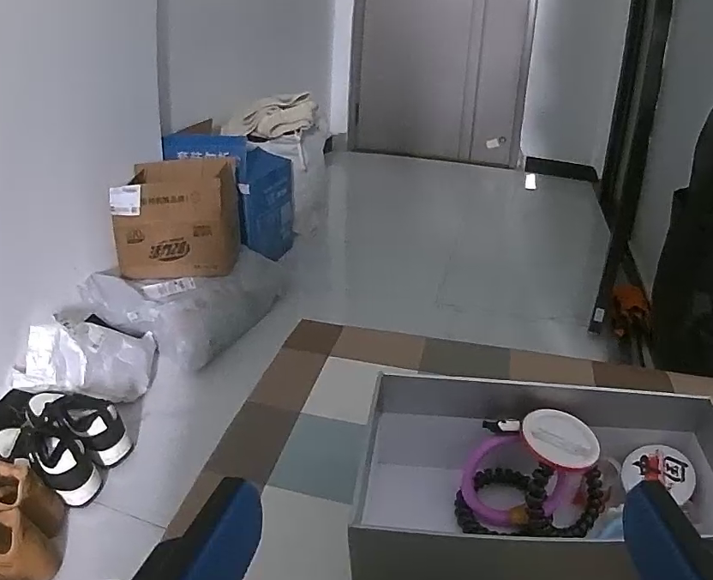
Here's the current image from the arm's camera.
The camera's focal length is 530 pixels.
Q1. Point (382, 500) and the open grey box at (531, 543): which of them is farther from the lens? Not visible? Then just say None.
A1. Point (382, 500) sits farther back.

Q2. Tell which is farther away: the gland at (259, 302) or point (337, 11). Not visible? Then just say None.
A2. None

Q3. From where this photo was taken, how far away is point (383, 43)?
A3. Point (383, 43) sits about 234.1 cm away.

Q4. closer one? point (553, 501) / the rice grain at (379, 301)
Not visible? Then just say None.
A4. None

